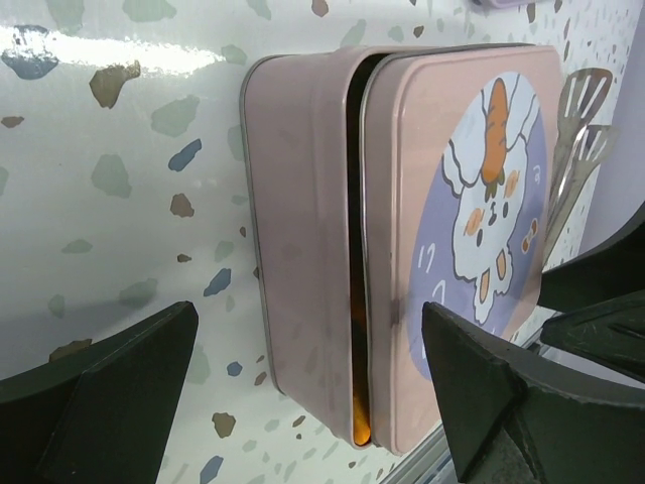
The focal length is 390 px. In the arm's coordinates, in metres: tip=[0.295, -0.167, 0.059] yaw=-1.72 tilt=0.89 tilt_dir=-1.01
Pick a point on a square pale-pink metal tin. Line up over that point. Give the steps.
Square pale-pink metal tin: at (399, 163)
Where the gripper would land: (236, 273)
Error right in the picture ≈ 0.020 m
Error up in the picture ≈ 0.055 m
Picture right, in the arm's axes = (cos(yaw), sin(yaw)) = (cos(-1.72), sin(-1.72)) = (-0.149, -0.989)
Picture up, in the arm's axes = (-sin(yaw), cos(yaw)) = (0.989, -0.149)
Move = error right × picture right + error up × picture up = 0.020 × (-0.149, -0.989) + 0.055 × (0.989, -0.149) = (0.051, -0.028) m
Target = tip + move = (0.295, -0.167) + (0.051, -0.028) = (0.346, -0.195) m
Length of the move = √(0.051² + (-0.028)²) = 0.058 m
Already lined up (within 0.02 m)? 0.058 ≥ 0.02, so no
